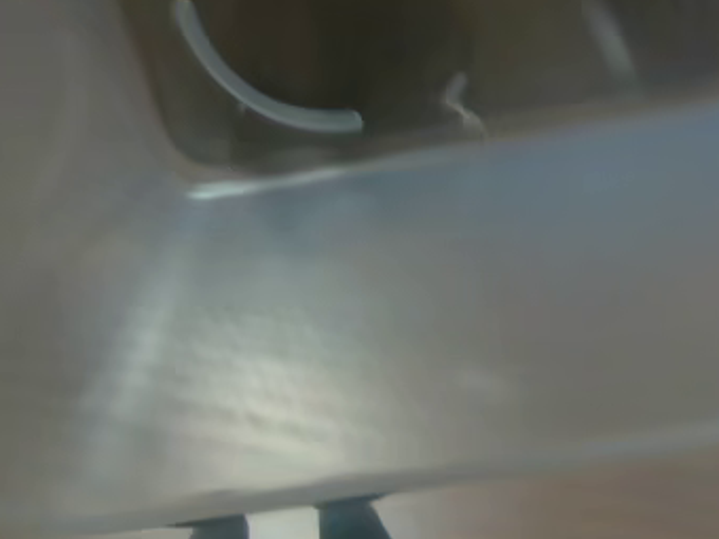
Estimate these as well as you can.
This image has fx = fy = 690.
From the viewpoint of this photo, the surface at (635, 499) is 6.4 in away.
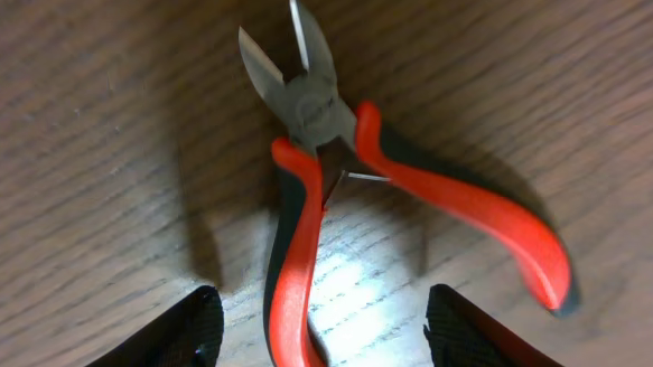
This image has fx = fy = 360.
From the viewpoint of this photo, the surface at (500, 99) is 3.4 in away.
